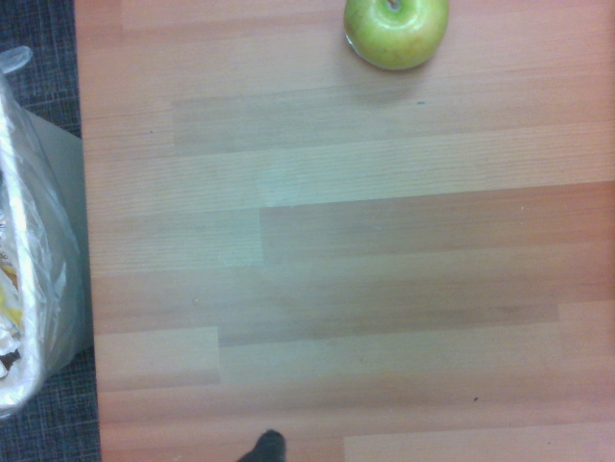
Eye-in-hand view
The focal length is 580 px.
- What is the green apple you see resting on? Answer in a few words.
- A wooden surface
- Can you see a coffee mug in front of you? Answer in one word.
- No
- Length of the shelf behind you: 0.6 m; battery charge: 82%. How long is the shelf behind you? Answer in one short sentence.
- The shelf behind me is 0.6 m long.
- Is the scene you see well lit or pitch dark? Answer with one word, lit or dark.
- Lit
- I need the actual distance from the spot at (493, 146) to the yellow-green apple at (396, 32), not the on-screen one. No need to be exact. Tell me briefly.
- It's about 11 cm.
